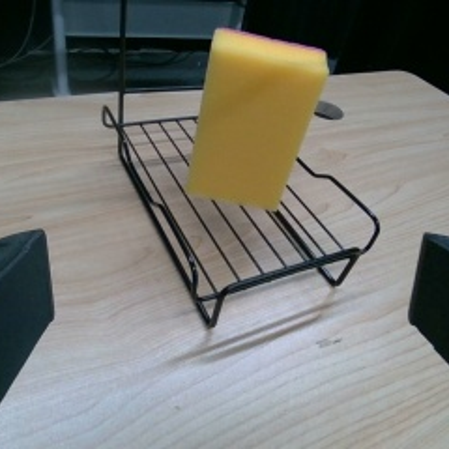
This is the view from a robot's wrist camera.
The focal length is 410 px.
Input: In this photo, which way must the yellow sponge at <266, 72> travel vertically to reach the rack at <238, 247>: up or down?
Output: down
Input: Does the yellow sponge at <266, 72> exceed the width that fits between gripper fingers opened to 0.044 m? True or false?
Output: true
